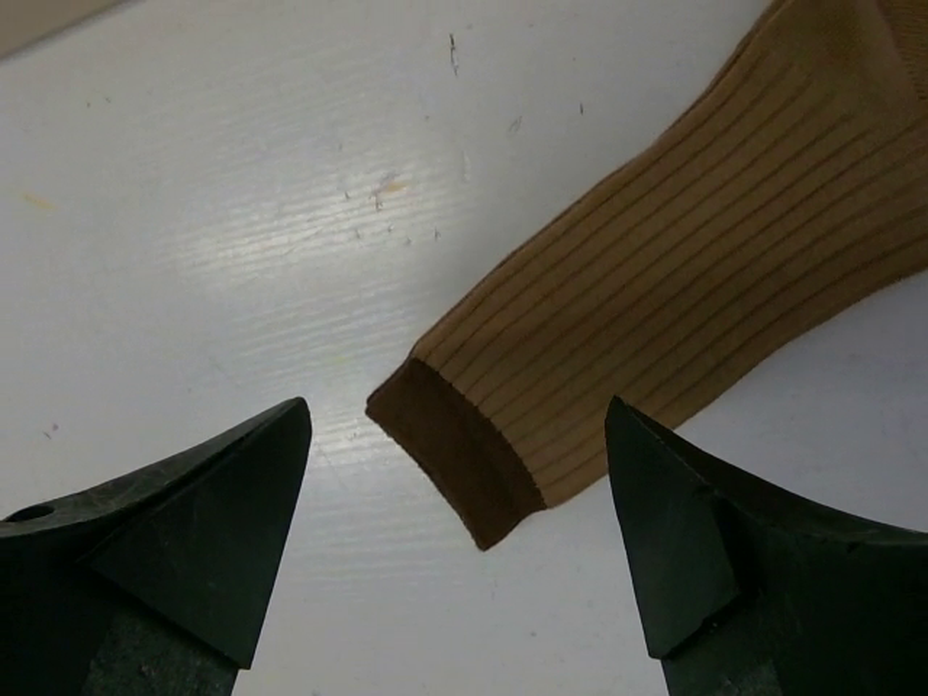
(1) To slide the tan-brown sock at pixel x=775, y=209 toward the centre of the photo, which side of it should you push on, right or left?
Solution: right
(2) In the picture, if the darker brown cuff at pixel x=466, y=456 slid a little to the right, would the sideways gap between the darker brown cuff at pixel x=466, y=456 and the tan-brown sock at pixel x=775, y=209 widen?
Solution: no
